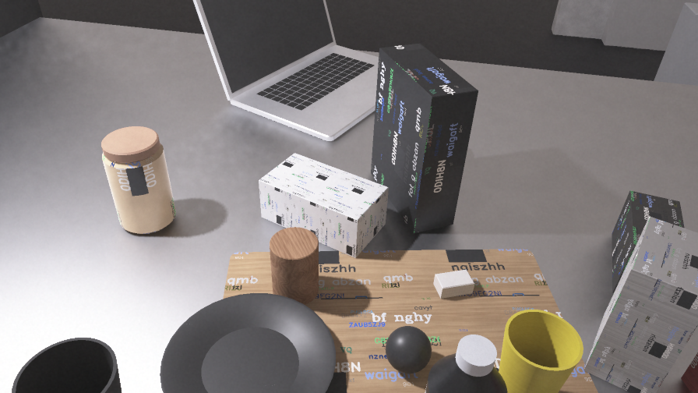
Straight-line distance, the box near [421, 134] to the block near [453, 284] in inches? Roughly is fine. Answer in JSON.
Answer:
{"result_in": 8}
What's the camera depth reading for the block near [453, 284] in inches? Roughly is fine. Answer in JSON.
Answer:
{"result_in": 27}
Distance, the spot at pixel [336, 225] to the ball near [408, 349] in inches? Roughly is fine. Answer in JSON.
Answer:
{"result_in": 8}
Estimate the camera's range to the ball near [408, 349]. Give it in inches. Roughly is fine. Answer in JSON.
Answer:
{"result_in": 22}
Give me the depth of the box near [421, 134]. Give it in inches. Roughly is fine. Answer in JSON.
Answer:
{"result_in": 27}
